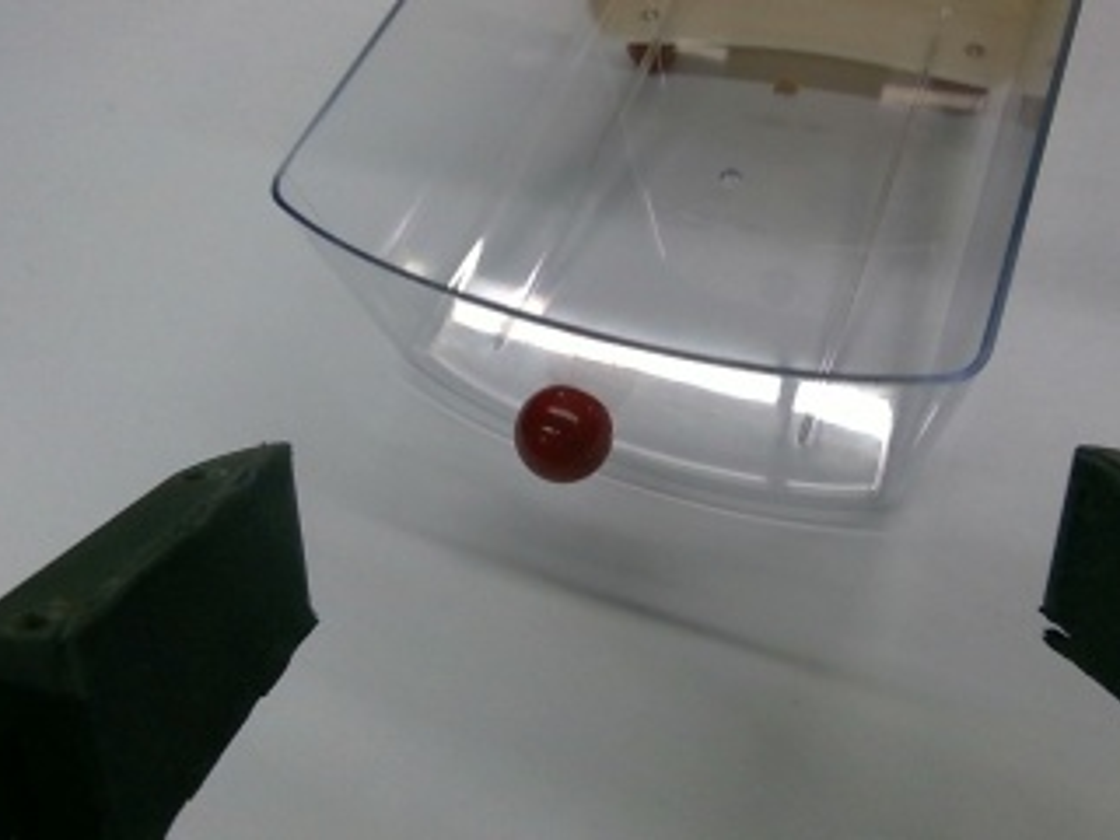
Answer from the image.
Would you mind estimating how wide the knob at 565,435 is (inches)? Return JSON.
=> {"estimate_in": 0.7}
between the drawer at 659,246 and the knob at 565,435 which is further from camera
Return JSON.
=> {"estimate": "drawer"}
